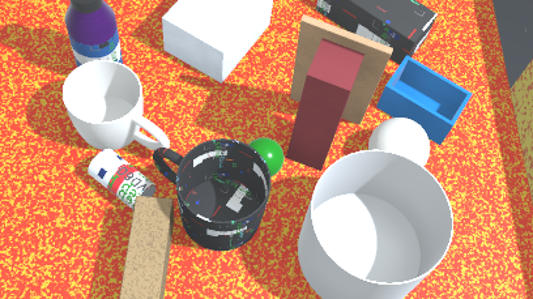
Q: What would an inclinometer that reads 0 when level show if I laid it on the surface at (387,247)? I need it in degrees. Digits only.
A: 0
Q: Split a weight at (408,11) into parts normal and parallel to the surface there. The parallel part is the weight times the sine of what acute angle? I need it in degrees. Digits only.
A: 0
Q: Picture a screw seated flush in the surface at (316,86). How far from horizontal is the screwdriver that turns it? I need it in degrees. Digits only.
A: 1
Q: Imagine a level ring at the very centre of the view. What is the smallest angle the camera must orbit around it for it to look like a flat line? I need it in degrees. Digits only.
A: 61
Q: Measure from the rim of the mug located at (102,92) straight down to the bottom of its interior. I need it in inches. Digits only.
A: 2
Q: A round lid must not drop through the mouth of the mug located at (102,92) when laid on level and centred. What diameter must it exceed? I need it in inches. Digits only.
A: 3
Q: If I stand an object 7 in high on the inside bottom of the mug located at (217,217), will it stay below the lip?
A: No.
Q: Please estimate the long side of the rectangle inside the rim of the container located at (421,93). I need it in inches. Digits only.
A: 3
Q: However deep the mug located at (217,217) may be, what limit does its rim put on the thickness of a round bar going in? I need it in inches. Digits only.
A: 3
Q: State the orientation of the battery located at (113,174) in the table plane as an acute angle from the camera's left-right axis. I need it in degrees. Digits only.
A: 40
